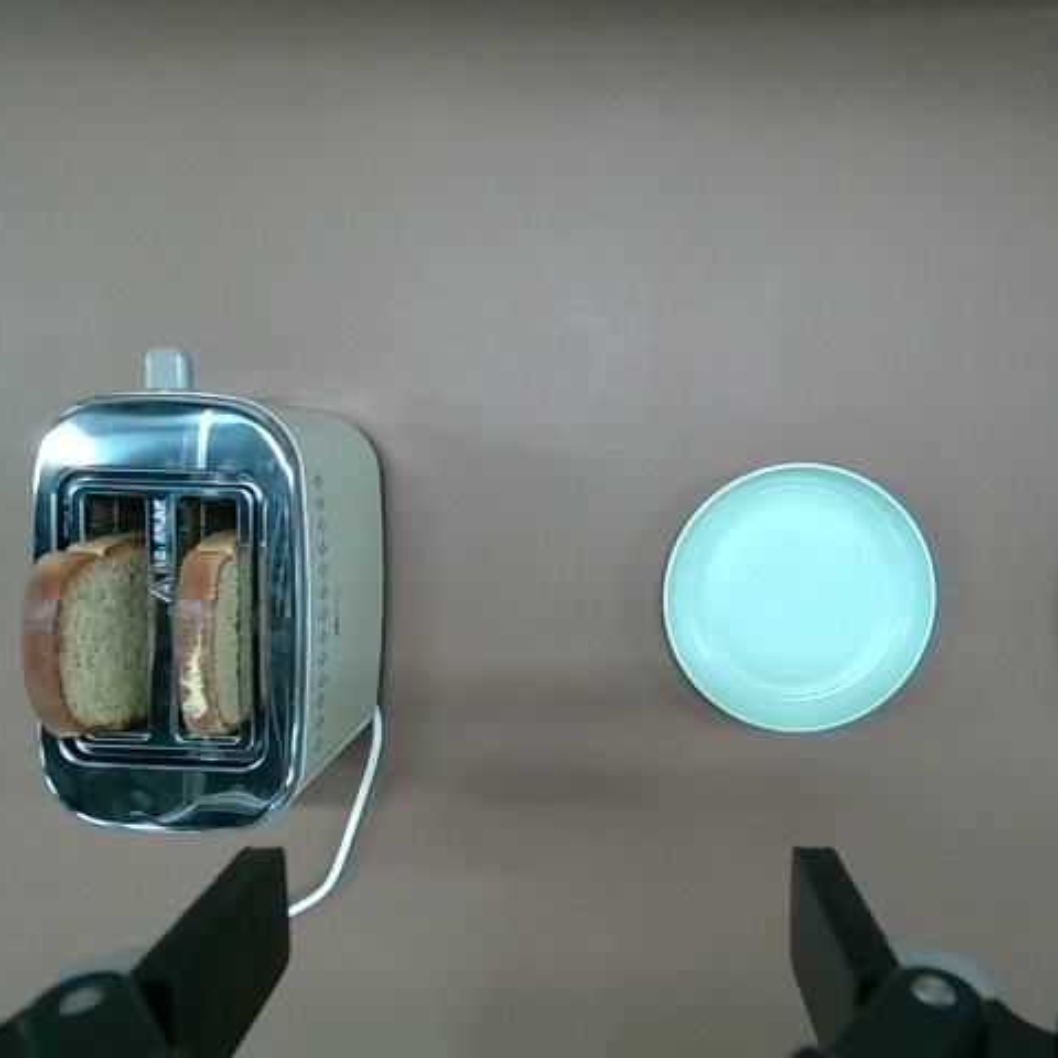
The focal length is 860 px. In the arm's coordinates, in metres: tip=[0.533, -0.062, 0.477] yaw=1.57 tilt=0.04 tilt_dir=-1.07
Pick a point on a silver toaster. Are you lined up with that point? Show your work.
Silver toaster: at (175, 463)
Spot straight below the gripper: (606, 551)
Gap right in the image ≈ -0.229 m
Gap up in the image ≈ 0.075 m
Image right, in the arm's axes = (cos(yaw), sin(yaw)) = (cos(1.57), sin(1.57)) = (0.001, 1.000)
Image up, in the arm's axes = (-sin(yaw), cos(yaw)) = (-1.000, 0.001)
Move = gap right × image right + gap up × image up = -0.229 × (0.001, 1.000) + 0.075 × (-1.000, 0.001) = (-0.075, -0.229) m
New position = tip + move = (0.533, -0.062) + (-0.075, -0.229) = (0.458, -0.291) m
Length of the move = √((-0.075)² + (-0.229)²) = 0.241 m
Lined up (within 0.02 m)? 0.241 ≥ 0.02, so no
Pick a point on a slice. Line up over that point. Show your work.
Slice: at (87, 622)
Spot straight below the gripper: (606, 551)
Gap right in the image ≈ -0.269 m
Gap up in the image ≈ -0.007 m
Image right, in the arm's axes = (cos(yaw), sin(yaw)) = (cos(1.57), sin(1.57)) = (0.001, 1.000)
Image up, in the arm's axes = (-sin(yaw), cos(yaw)) = (-1.000, 0.001)
Move = gap right × image right + gap up × image up = -0.269 × (0.001, 1.000) + (-0.007) × (-1.000, 0.001) = (0.007, -0.269) m
New position = tip + move = (0.533, -0.062) + (0.007, -0.269) = (0.540, -0.331) m
Length of the move = √(0.007² + (-0.269)²) = 0.269 m
Lined up before the move (within 0.02 m)? 0.269 ≥ 0.02, so no
